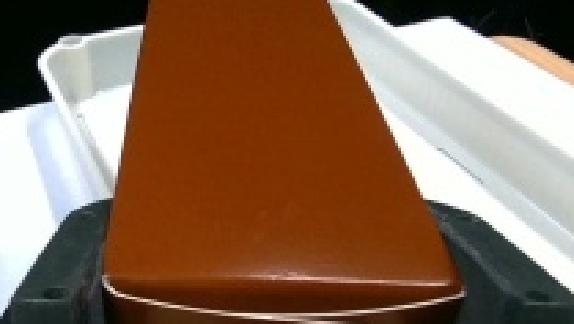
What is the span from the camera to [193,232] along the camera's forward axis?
8.3cm

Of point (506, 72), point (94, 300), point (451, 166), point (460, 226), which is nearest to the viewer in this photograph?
point (94, 300)

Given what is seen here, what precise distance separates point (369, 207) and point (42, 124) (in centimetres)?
29.9

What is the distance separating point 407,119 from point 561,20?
1.169 metres

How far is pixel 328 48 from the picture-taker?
161 mm

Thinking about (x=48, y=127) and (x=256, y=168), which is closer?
(x=256, y=168)

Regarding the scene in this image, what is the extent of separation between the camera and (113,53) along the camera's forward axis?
36.9cm

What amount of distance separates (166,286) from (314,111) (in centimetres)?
5.8

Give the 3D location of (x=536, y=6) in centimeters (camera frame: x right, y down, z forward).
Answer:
(52.5, -32.5, 138.1)

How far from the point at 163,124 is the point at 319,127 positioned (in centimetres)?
2.9

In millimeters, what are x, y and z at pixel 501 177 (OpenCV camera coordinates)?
(107, 9, 318)

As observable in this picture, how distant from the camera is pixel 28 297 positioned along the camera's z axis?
6.5cm

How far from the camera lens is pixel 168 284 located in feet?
0.248

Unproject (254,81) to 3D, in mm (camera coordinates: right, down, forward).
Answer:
(-8, -17, 133)

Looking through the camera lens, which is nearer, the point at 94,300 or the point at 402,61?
the point at 94,300

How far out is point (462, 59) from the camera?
1.426 ft

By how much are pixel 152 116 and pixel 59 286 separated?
49mm

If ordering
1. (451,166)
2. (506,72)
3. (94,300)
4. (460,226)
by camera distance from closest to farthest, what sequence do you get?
(94,300)
(460,226)
(451,166)
(506,72)

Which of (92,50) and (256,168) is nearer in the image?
(256,168)

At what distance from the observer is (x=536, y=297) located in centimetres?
7.5

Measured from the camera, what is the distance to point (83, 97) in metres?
0.365

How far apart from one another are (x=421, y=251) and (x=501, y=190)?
0.799ft

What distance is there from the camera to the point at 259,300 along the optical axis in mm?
78
